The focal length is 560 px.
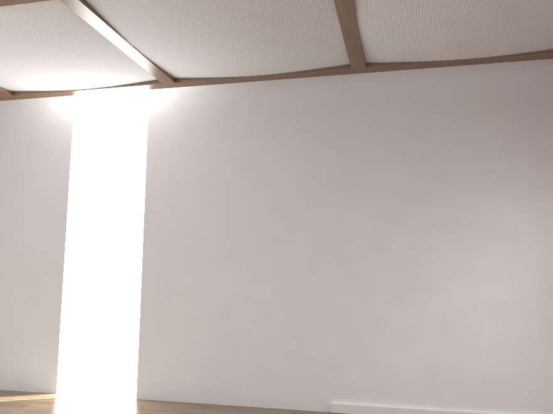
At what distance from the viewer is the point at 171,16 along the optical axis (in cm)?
304

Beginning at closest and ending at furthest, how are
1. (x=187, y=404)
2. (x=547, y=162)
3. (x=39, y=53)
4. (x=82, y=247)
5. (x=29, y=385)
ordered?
1. (x=39, y=53)
2. (x=547, y=162)
3. (x=187, y=404)
4. (x=29, y=385)
5. (x=82, y=247)

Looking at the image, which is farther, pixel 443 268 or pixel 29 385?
pixel 29 385

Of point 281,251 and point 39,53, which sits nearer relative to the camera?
point 39,53

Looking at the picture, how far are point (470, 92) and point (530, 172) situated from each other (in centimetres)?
70

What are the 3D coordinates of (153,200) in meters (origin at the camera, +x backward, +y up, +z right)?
(-4.47, 0.05, -0.99)

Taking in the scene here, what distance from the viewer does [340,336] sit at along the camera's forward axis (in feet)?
13.2

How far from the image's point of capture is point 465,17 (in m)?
2.99

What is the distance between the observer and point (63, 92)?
4.34 m

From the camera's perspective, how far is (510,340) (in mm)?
3767

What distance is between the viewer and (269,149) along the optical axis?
4.31 m

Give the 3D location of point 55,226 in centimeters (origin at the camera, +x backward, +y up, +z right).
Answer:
(-464, -17, -185)

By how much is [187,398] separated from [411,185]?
7.54ft

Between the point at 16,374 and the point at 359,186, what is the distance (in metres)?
3.16

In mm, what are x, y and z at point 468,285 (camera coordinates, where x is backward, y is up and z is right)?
(-3866, -542, 1320)

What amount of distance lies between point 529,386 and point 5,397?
3.78 meters

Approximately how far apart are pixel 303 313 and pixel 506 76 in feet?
7.33

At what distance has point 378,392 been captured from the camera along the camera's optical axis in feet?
12.8

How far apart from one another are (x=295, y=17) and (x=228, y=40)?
0.45 metres

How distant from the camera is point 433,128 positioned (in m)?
4.06

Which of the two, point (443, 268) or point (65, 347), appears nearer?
point (443, 268)

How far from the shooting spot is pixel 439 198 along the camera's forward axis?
157 inches

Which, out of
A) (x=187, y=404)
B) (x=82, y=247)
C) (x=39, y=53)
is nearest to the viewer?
(x=39, y=53)
